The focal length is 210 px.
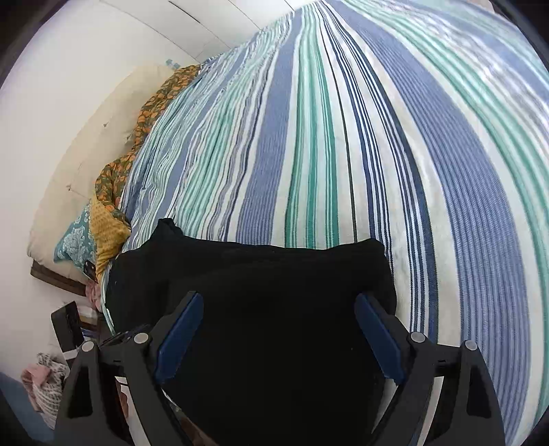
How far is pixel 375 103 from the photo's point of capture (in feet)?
0.608

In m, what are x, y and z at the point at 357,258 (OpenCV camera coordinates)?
(0.052, 0.015, 0.131)

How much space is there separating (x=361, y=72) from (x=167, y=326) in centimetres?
34.3

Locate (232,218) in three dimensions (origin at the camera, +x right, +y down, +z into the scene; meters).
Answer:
(-0.058, -0.021, 0.260)

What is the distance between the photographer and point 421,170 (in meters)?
0.137

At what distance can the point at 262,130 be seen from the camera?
11.74 inches

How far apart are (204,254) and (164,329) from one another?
17.8 cm

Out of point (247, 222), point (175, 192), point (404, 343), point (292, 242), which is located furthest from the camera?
point (175, 192)

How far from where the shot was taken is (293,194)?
0.694 ft

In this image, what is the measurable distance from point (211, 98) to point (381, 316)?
2.502 feet

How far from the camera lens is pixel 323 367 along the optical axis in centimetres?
12.0

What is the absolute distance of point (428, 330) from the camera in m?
0.094

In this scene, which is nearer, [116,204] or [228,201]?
[228,201]

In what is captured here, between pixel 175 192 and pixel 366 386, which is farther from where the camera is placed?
pixel 175 192

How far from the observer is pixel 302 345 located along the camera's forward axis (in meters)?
0.133

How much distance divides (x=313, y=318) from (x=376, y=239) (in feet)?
0.232

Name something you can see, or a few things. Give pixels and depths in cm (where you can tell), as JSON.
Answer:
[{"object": "orange-patterned blanket", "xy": [151, 103], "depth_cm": 90.0}, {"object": "black cloth", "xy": [275, 271], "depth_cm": 15.8}, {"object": "striped cover", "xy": [343, 137], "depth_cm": 19.9}, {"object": "cream pillow", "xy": [86, 154]}]

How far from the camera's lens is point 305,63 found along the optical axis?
0.307 m
